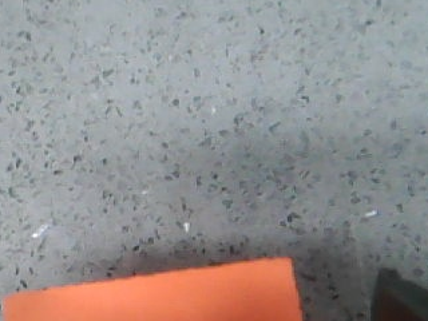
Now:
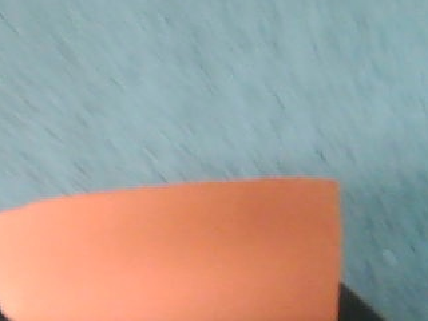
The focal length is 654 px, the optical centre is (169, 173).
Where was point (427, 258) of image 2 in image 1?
[413, 227]
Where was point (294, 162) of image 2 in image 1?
[271, 104]
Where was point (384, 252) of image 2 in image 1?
[365, 215]
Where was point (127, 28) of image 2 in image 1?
out of view
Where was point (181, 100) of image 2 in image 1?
[145, 21]
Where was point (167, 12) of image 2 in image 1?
out of view
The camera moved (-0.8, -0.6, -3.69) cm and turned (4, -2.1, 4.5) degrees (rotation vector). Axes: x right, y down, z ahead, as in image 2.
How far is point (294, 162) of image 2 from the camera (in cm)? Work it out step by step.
Match in image 1: (271, 104)
Lens distortion: small
With the camera's turn undone = (271, 104) rotated by (-4, 2.1, -4.5) degrees = (291, 141)
Shift in y = 141 - 162 = -21 px
Pixels from centre = 141 - 173 = -32 px
Depth = (focal length * move down - pixels from centre * move ahead) / shift = (654 * (-0.6) - (-32) * (-3.69)) / (-21) = (-392.4 - 118.08) / (-21) = -510.48 / (-21) = 24.3 cm
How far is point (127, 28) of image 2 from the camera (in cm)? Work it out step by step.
Match in image 1: out of view, so can't triangulate
Depth: about 27.3 cm
